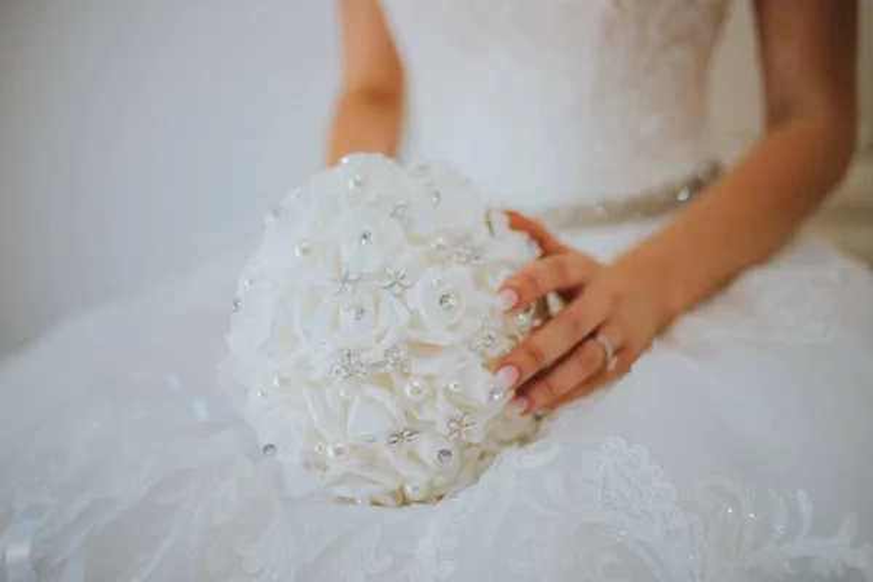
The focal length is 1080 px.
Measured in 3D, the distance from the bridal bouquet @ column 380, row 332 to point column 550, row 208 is thirty-three centimetres.
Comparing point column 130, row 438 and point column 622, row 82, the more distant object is point column 622, row 82.
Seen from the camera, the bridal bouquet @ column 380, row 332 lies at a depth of sixty-five centimetres.
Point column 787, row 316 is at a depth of seventy-five centimetres.
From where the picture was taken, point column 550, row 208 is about ninety-four centimetres away.
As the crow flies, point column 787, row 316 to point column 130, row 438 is forty-seven centimetres.
